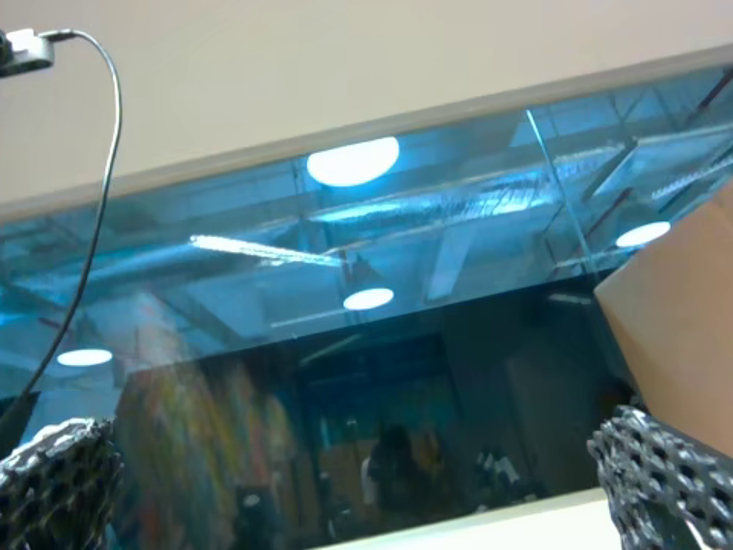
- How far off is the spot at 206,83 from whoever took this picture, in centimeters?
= 128
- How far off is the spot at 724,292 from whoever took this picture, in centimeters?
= 69
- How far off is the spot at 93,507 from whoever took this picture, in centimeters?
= 9
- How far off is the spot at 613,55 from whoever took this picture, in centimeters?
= 131
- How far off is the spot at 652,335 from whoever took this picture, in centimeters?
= 89
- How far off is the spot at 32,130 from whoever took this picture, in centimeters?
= 130
